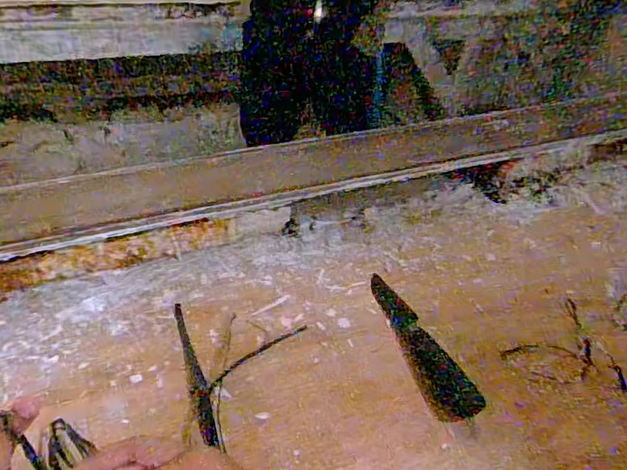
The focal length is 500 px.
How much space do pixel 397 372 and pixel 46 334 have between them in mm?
359

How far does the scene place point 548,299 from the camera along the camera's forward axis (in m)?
0.615

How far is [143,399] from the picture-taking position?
1.520 feet

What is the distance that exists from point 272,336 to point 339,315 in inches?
3.31

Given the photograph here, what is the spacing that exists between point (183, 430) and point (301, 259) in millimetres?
259

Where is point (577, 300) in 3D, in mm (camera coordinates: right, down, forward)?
(312, 78, 607)

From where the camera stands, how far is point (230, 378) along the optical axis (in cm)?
48.6

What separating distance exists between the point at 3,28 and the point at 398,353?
1.239m

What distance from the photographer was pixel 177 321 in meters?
0.531

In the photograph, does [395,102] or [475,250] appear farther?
[395,102]

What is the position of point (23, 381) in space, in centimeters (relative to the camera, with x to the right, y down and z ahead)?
(-27.0, 13.7, 46.2)

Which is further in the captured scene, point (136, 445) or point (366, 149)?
point (366, 149)

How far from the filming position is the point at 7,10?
3.889 ft

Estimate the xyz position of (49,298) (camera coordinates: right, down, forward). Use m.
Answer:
(-0.289, 0.069, 0.543)

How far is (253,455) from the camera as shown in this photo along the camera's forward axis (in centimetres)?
43.1

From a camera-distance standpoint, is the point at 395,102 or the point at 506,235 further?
the point at 395,102

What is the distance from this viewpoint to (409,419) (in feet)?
1.557

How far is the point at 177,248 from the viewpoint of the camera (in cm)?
59.8

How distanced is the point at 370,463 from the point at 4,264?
41.6cm

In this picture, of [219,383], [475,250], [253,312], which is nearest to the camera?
[219,383]

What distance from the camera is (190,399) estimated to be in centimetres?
46.5

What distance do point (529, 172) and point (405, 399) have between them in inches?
19.66

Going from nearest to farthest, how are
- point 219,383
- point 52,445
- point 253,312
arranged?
point 52,445
point 219,383
point 253,312
